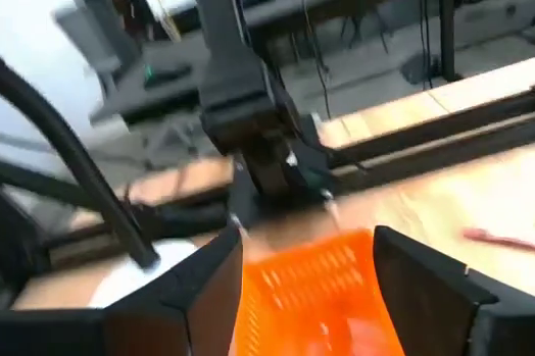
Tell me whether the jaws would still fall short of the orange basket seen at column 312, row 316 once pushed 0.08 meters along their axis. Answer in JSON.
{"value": true}
